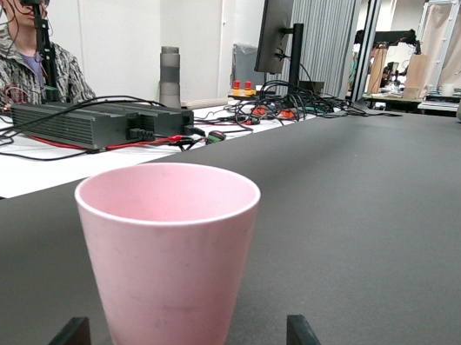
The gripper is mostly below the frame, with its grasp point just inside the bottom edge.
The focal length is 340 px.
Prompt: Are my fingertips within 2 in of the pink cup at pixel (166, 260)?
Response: no

